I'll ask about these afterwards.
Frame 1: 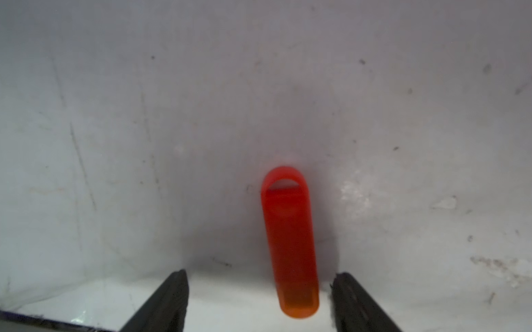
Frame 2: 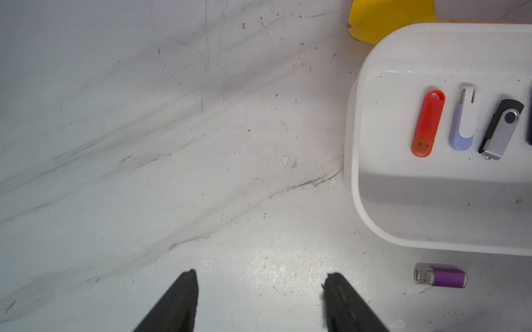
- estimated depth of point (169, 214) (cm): 26.6
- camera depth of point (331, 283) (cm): 9.6
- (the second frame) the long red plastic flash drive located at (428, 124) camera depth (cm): 23.4
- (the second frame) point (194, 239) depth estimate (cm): 26.7
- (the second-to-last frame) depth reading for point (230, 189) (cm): 8.8
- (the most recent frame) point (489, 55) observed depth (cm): 20.1
